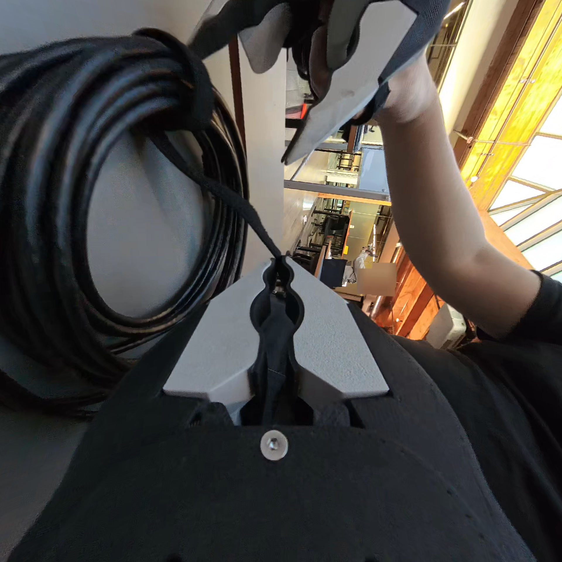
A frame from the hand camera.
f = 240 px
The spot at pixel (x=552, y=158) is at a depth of 4.512 metres.
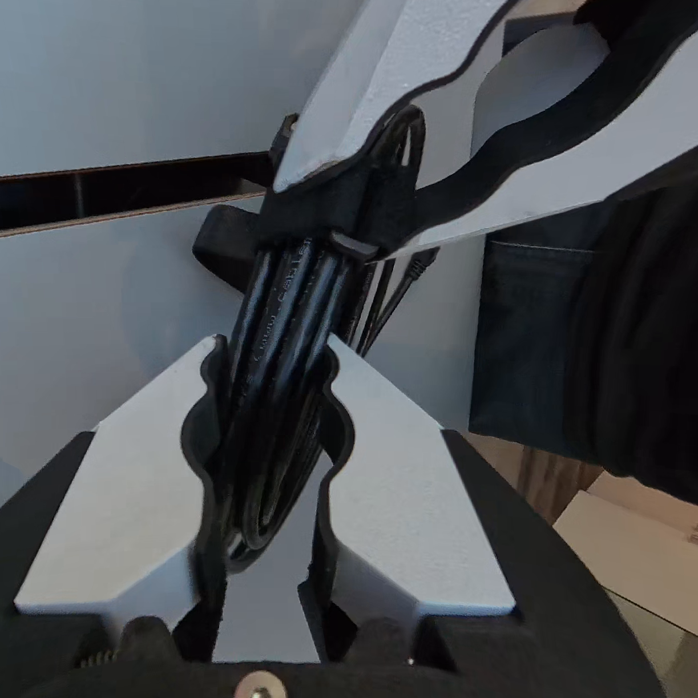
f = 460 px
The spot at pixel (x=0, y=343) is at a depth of 0.162 metres.
